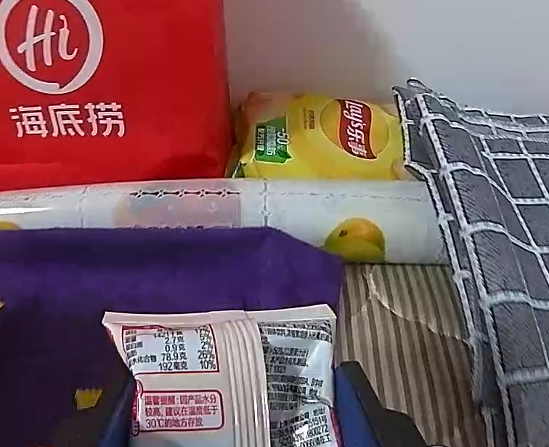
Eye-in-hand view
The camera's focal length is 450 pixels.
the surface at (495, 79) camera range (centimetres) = 38.3
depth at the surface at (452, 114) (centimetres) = 29.4
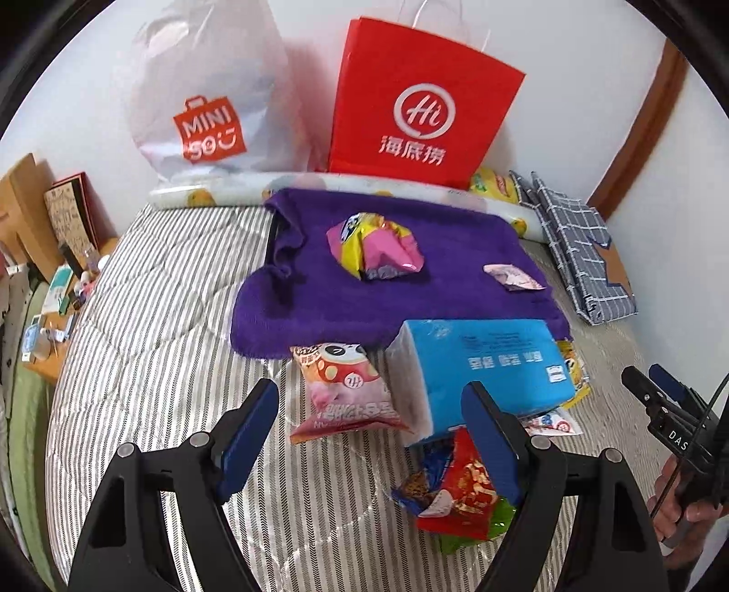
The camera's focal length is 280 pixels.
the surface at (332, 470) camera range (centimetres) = 17.8
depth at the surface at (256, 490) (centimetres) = 15.5
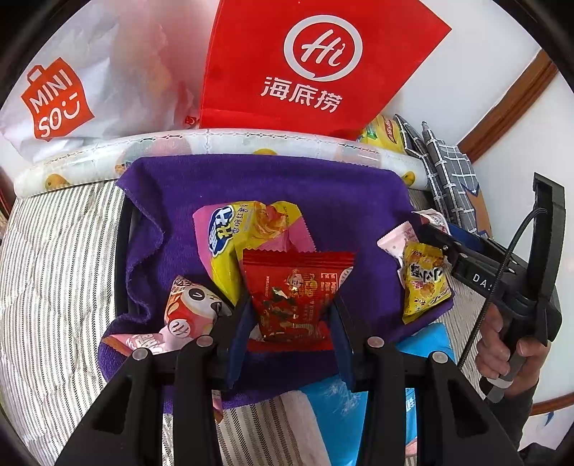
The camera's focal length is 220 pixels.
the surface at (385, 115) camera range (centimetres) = 37.4
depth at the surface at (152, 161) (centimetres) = 16.6
